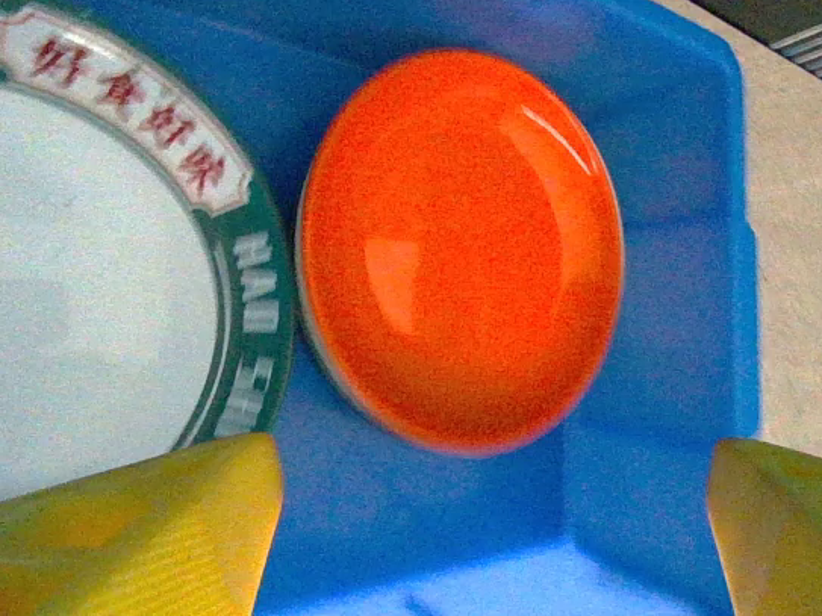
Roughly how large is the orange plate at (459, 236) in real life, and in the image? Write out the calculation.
Real size ≈ 14.7 cm
Opposite edges: (459, 50), (459, 453)
Size in the image = 453 − 50 = 403 px
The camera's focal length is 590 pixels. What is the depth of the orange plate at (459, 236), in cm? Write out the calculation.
Distance from the camera = focal length × real size / size in the image = 590 × 14.7 / 403 = 21.5 cm
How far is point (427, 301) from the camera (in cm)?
22.3
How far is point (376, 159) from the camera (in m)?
0.211
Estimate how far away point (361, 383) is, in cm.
19.6
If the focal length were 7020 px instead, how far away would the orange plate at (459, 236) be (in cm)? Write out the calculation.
Distance from the camera = focal length × real size / size in the image = 7020 × 14.7 / 403 = 256.1 cm
